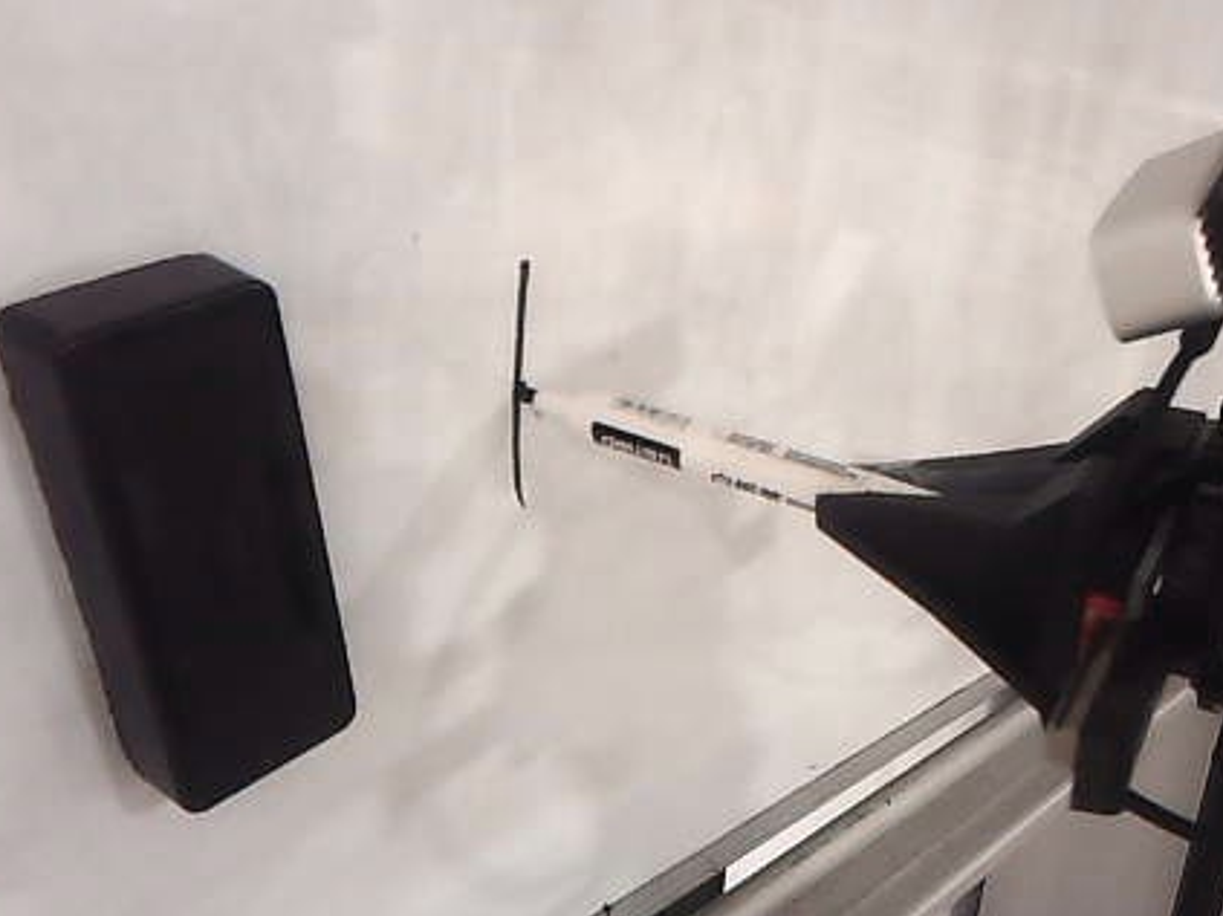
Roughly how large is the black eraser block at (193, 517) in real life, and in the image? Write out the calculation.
Actual span ~ 12.6 cm
Edges: (121, 272), (268, 771)
Span in pixels = sqrt((268 - 121)**2 + (771 - 272)**2) = 520 px
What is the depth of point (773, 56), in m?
0.414
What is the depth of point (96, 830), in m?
0.328
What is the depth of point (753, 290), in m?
0.449
